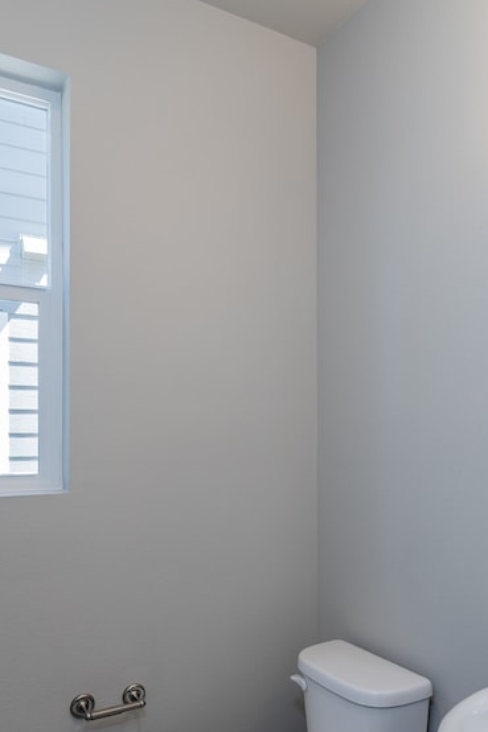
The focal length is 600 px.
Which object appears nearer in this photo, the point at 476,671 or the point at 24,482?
the point at 476,671

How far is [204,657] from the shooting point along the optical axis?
1.79 m

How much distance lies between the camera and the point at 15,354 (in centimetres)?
179

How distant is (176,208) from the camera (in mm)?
1943

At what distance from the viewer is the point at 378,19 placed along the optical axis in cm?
197

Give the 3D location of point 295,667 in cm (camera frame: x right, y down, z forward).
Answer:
(18, 104, 194)

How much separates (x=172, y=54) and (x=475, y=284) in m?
1.17

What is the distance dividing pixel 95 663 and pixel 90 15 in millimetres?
1836

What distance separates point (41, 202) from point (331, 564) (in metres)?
1.44

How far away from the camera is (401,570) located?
1.65m

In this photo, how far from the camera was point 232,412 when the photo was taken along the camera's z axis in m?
1.95

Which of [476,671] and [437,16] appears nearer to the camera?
[476,671]

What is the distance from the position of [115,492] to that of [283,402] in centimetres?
64

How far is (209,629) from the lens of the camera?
181cm

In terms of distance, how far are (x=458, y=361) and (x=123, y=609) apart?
117cm

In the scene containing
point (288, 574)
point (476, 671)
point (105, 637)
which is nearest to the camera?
point (476, 671)

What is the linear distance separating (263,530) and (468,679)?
31.1 inches

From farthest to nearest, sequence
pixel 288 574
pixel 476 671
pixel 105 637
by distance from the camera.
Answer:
pixel 288 574 → pixel 105 637 → pixel 476 671

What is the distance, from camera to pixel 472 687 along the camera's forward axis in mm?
1370

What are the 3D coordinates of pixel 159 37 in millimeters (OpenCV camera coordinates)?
(-243, -957, 1988)

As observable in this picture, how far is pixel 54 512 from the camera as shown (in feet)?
5.42

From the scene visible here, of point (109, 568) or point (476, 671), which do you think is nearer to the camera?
point (476, 671)

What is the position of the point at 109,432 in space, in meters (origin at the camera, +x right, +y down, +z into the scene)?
(-0.38, 0.20, 1.76)
